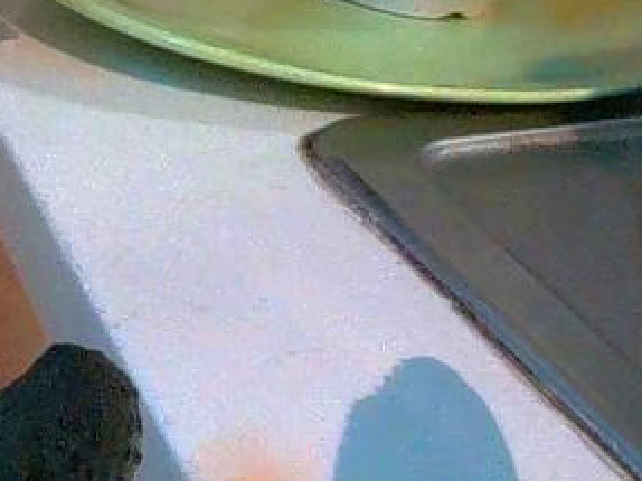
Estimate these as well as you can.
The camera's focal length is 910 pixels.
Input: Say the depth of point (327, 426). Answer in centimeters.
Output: 14.6 centimeters
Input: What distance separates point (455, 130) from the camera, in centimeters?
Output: 24.3 centimeters
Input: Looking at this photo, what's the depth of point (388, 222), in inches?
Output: 7.9 inches
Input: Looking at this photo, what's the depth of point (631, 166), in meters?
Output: 0.246 meters
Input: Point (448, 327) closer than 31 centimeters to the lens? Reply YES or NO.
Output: YES
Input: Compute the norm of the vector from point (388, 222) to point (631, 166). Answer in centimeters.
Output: 8.6 centimeters
